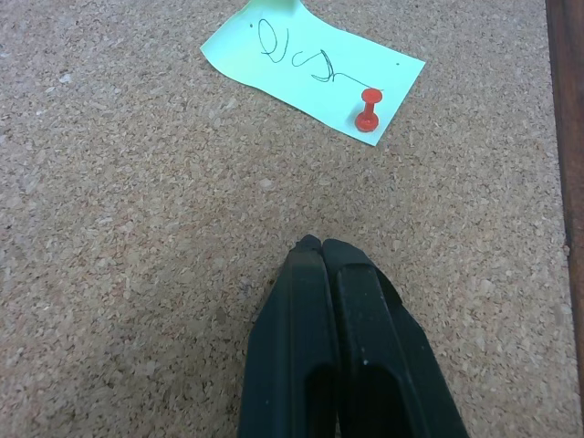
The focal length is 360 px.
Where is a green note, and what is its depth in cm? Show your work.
Pixel: (310, 60)
Edges: (227, 20), (399, 106)
Apparent size = √((399 - 227)² + (106 - 20)²) = 192 px
Physical size ≈ 7.9 cm
Depth = focal length × physical size / apparent size = 360 × 7.9 / 192 = 14.8 cm
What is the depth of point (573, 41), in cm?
15.9
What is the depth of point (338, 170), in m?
0.120
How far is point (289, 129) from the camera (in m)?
0.126
